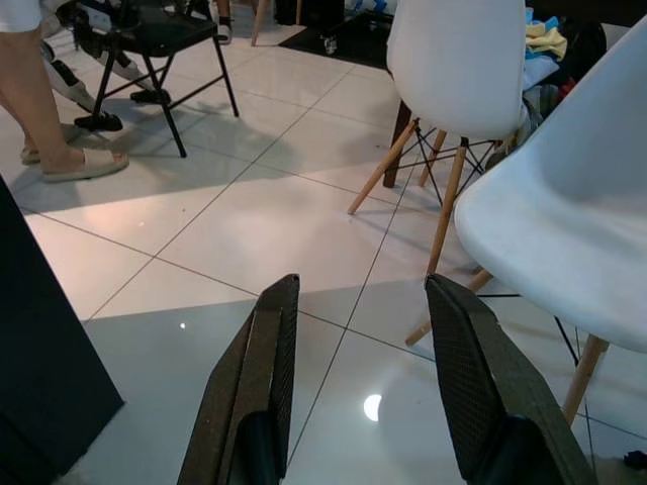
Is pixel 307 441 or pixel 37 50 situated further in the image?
pixel 37 50

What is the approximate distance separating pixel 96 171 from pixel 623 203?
1371mm

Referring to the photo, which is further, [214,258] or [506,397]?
[214,258]

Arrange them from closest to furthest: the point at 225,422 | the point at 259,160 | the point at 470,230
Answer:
the point at 225,422, the point at 470,230, the point at 259,160

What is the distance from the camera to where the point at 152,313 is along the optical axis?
0.95 meters

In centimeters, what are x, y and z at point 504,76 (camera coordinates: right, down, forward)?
(34.3, -30.5, 78.1)

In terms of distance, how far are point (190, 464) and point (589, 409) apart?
3.444 ft

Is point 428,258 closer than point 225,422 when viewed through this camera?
No

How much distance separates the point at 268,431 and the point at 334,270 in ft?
3.38

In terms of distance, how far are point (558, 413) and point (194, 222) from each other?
3.897ft

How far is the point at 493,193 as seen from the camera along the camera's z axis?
0.76 m

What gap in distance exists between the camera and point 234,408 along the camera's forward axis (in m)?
0.07

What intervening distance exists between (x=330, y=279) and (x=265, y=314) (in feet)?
3.27

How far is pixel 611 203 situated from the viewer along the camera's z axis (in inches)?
31.03

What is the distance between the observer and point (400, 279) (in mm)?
1101

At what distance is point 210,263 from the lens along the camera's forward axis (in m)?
1.07

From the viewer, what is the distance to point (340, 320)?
0.98 m

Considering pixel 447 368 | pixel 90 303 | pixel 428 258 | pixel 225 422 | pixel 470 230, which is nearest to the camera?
pixel 225 422

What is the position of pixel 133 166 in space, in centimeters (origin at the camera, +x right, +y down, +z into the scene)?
(-62.5, -23.0, 134.0)

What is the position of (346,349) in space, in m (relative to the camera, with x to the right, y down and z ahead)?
(0.048, 0.254, 0.927)

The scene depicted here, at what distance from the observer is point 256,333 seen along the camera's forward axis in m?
0.08

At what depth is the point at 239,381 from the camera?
72 mm

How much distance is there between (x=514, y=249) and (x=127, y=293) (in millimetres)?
847
